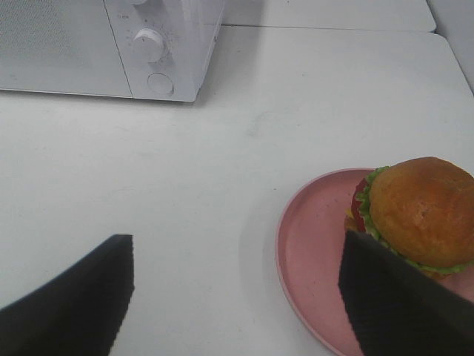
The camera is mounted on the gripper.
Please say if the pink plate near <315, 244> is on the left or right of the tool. right
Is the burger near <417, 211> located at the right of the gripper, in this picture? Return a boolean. true
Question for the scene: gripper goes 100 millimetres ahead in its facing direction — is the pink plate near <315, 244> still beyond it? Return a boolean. true
